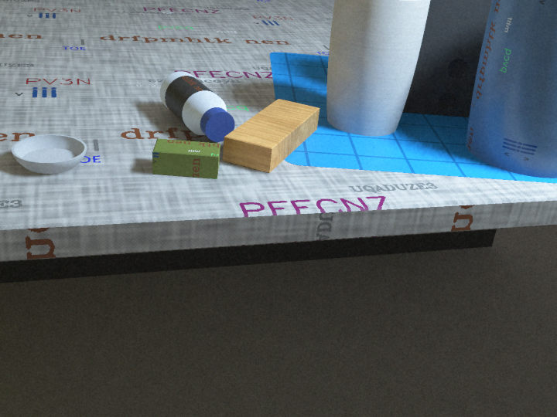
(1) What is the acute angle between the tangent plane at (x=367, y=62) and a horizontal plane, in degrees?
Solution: 87°.
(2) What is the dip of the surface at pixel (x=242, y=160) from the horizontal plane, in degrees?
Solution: 90°.
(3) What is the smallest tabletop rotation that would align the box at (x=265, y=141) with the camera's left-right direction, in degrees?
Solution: 68°.
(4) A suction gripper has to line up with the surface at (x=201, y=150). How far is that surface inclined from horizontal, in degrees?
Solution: 1°.
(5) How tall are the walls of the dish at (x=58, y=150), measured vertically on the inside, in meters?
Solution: 0.010 m.
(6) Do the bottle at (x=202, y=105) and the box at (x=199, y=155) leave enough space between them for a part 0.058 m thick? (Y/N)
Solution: N.
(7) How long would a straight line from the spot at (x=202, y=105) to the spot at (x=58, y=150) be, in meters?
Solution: 0.137 m.
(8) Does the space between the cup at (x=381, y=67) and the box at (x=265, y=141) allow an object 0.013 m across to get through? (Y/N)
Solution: Y.
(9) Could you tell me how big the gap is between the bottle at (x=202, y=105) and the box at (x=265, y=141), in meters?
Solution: 0.007 m.
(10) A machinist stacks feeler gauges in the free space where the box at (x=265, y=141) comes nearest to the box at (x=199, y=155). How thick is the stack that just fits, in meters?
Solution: 0.010 m.
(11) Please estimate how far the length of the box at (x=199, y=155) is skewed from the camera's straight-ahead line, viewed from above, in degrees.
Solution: 86°.
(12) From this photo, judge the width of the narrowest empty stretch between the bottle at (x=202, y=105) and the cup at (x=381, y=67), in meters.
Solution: 0.117 m.
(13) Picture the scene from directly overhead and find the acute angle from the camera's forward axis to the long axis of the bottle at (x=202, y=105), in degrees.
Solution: 32°.
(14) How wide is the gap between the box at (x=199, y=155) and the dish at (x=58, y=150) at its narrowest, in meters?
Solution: 0.057 m.
